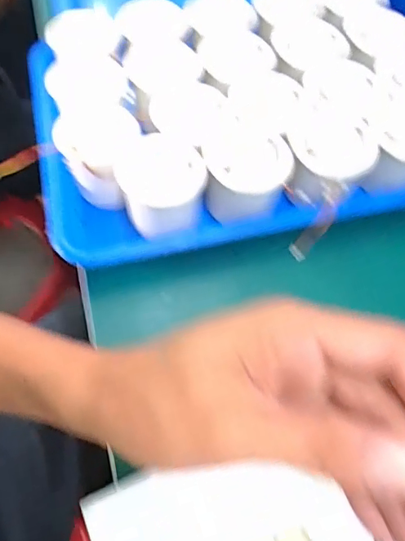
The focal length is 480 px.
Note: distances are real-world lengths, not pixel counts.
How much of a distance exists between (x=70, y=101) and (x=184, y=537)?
11.99 inches

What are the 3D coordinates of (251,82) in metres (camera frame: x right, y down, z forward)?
(0.037, -0.144, 0.368)

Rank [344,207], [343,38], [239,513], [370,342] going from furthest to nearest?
1. [343,38]
2. [344,207]
3. [239,513]
4. [370,342]

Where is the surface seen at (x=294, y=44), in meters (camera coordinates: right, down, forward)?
(0.075, -0.185, 0.396)

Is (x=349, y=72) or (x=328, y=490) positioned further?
(x=349, y=72)

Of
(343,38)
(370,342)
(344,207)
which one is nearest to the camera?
(370,342)

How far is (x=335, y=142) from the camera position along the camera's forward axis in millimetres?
335

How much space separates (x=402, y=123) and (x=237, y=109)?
0.391 feet

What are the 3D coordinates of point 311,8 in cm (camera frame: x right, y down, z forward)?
(9.5, -22.9, 42.3)

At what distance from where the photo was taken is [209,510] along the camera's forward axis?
0.245 meters

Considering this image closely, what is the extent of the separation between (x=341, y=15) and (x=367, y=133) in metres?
0.146

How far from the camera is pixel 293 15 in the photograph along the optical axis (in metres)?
0.418

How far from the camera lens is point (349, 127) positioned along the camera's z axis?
1.124ft

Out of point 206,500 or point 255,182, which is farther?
point 255,182

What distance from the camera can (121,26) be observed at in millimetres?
411

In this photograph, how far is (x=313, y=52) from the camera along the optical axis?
38.8cm

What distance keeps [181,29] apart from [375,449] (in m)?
0.361

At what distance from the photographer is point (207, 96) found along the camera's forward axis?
0.359 meters

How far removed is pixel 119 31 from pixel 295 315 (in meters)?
0.328

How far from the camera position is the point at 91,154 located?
12.96 inches

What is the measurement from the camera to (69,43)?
405 mm

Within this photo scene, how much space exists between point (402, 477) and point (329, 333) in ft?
0.174

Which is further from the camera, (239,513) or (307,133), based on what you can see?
(307,133)
